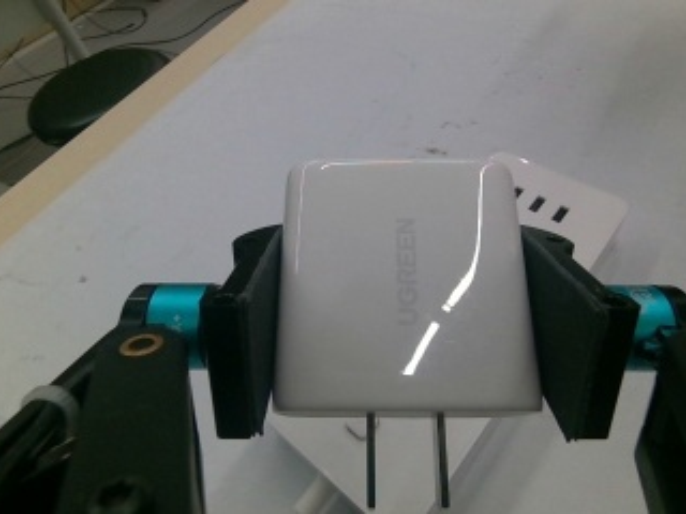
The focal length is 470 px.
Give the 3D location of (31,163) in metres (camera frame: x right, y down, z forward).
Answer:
(-1.056, -0.316, 1.596)

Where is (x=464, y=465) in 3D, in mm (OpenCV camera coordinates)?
(53, 91, 200)

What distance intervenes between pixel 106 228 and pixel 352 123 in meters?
0.21

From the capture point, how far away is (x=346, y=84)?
16.63 inches

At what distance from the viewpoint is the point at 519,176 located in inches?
11.09

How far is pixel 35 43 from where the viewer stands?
6.547ft

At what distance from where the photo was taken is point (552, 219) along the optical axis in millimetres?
259

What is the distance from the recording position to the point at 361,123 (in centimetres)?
38.5

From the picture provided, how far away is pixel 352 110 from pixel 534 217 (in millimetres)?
198

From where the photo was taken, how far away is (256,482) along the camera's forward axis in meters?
0.23

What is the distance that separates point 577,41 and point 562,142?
0.465 feet

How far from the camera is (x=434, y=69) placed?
416 millimetres

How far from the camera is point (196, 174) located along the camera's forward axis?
0.38 metres

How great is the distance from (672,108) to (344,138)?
250 mm

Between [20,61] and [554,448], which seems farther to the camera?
[20,61]

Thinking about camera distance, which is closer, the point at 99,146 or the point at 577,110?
the point at 577,110

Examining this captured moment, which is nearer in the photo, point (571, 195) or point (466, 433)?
point (466, 433)
